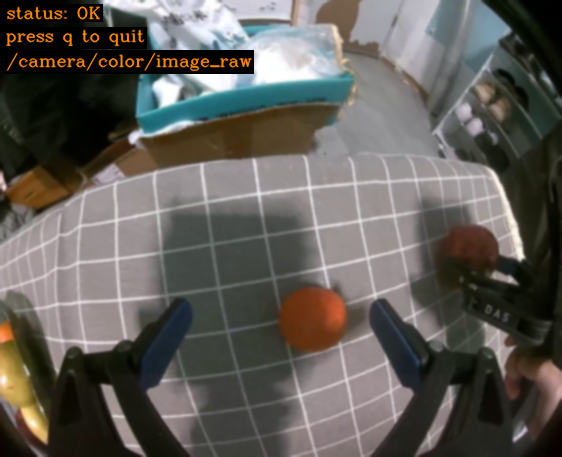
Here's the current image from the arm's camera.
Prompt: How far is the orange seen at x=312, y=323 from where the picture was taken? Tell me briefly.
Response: The camera is 0.116 m from the orange seen at x=312, y=323.

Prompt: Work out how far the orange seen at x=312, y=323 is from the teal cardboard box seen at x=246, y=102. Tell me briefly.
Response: That's roughly 0.289 m.

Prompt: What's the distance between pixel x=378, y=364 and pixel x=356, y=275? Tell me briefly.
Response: About 0.083 m apart.

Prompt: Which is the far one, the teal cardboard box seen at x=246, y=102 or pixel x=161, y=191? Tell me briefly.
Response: I think the teal cardboard box seen at x=246, y=102.

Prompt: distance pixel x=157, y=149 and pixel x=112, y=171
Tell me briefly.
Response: Somewhere around 0.258 m.

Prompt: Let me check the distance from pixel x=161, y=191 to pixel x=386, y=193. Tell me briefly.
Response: 0.193 m

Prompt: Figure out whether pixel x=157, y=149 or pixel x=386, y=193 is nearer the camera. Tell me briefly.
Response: Pixel x=386, y=193, I think.

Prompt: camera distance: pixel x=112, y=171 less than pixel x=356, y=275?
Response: Nope.

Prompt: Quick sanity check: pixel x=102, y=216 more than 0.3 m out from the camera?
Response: Nope.

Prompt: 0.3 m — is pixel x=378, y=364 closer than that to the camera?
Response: Yep.

